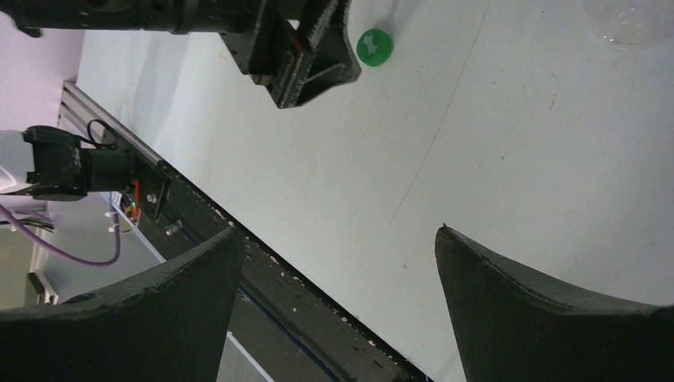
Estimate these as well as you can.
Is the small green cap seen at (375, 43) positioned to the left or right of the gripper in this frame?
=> right
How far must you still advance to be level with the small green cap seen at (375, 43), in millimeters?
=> 196 mm
